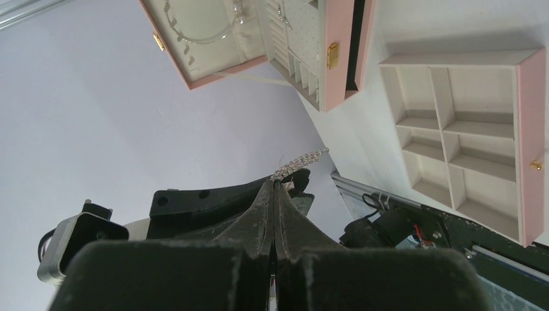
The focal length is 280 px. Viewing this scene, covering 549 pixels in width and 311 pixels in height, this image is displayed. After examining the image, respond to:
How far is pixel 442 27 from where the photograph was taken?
286 millimetres

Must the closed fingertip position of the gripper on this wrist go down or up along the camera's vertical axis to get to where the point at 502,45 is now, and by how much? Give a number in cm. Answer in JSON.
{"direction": "up", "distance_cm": 11.5}

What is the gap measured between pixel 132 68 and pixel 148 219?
1.963 ft

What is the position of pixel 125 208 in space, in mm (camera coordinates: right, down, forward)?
(-387, 136, 708)

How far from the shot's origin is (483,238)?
40.8cm

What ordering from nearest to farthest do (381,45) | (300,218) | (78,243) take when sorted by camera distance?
1. (300,218)
2. (78,243)
3. (381,45)

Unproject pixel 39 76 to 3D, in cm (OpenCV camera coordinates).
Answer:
(-54.0, -18.1, 62.9)

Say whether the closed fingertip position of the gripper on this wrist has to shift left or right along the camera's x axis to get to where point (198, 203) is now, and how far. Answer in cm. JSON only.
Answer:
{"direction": "left", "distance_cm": 5.3}

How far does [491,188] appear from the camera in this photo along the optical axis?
33.9 cm

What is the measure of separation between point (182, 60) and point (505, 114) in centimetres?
47.0

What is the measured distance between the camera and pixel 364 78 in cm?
45.0

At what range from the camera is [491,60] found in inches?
9.48

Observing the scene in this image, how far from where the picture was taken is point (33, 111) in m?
0.633

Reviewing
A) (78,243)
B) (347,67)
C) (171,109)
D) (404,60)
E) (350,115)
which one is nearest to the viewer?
(78,243)

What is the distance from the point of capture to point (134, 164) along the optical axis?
27.66 inches

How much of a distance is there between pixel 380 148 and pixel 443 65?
0.265 metres

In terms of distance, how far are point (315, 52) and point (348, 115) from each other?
0.212m

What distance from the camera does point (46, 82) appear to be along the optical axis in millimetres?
634

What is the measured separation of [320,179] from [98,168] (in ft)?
1.977

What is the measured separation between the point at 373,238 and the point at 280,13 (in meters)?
0.418

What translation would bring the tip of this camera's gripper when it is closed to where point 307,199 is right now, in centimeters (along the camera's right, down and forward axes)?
(2.2, 1.3, 4.1)

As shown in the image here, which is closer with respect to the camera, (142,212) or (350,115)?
(350,115)

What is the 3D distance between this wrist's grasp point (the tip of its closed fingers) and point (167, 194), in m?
0.098

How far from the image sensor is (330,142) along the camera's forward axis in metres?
0.727

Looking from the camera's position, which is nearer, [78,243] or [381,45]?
[78,243]

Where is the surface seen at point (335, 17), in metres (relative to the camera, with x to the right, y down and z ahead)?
(0.069, -0.163, 0.330)

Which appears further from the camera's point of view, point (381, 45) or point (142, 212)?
point (142, 212)
